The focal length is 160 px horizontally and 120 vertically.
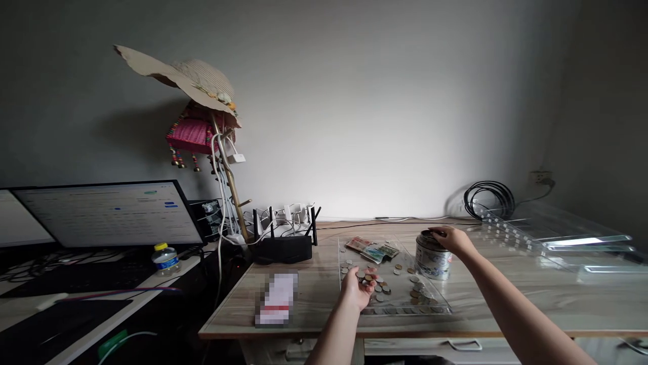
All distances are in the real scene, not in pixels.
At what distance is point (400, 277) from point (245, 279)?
487 millimetres

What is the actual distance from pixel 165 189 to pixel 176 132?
0.290 m

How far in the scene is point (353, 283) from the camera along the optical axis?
0.374 m

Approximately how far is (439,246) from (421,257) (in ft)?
0.246

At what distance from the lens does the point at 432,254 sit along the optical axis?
458 mm

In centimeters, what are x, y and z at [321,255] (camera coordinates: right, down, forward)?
(-3.9, 39.7, 63.8)

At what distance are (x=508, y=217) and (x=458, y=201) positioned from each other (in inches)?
11.05

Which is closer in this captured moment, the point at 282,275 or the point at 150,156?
the point at 282,275

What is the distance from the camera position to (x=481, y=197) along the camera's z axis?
0.959 metres

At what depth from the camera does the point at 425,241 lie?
0.467m

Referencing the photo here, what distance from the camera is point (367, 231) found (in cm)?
82.8

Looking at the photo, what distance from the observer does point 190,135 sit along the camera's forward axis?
613 millimetres

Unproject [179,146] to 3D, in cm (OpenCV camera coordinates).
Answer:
(-66.1, -20.3, 69.0)

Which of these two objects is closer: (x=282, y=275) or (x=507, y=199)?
(x=282, y=275)

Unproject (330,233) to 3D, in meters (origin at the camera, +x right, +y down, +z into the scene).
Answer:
(-0.001, 0.368, 0.847)

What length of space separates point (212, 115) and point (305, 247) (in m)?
0.786

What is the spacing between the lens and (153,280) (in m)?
0.568

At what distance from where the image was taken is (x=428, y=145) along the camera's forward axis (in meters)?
1.247

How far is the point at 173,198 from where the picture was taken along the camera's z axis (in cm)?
58.1

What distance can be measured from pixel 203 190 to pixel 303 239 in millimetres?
715
